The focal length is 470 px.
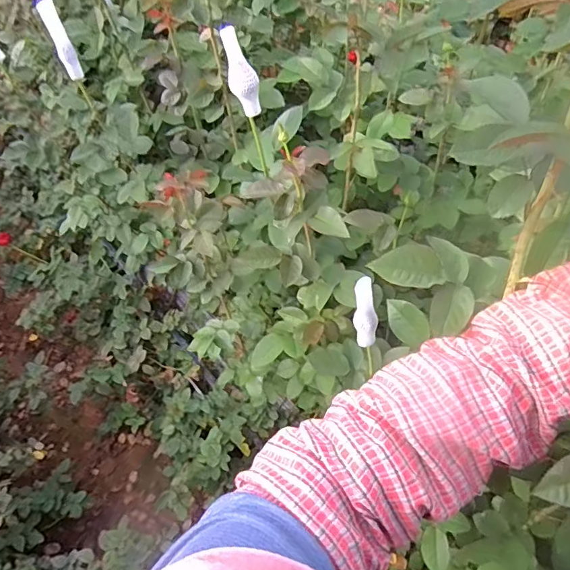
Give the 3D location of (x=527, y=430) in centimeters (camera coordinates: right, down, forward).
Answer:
(15.4, 9.2, 29.4)

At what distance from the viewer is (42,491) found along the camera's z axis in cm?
127.0

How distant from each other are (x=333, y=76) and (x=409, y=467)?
0.475 meters

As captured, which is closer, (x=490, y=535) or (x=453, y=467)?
(x=453, y=467)

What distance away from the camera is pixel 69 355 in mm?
1800

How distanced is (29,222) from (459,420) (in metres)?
1.737

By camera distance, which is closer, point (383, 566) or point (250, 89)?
point (383, 566)

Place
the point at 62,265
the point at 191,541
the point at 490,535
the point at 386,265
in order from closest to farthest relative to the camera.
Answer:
the point at 191,541
the point at 386,265
the point at 490,535
the point at 62,265

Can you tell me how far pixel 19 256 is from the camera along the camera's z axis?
1.720 meters

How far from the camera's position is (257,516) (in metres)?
0.255

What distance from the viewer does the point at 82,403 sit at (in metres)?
1.649

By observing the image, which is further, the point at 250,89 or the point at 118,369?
the point at 118,369

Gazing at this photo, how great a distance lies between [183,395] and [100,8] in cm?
83.6

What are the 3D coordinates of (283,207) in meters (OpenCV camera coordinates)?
(-0.001, -0.079, 0.489)

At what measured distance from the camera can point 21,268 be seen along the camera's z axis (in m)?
1.675

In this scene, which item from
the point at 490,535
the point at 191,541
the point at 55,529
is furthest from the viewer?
the point at 55,529

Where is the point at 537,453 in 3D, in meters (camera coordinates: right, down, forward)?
(0.165, 0.110, 0.303)

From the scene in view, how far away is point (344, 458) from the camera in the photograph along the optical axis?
0.275m

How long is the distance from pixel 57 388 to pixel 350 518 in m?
1.614

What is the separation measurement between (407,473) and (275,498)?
0.254 feet

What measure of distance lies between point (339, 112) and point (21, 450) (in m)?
1.164

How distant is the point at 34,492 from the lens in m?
1.283

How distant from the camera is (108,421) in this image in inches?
58.56
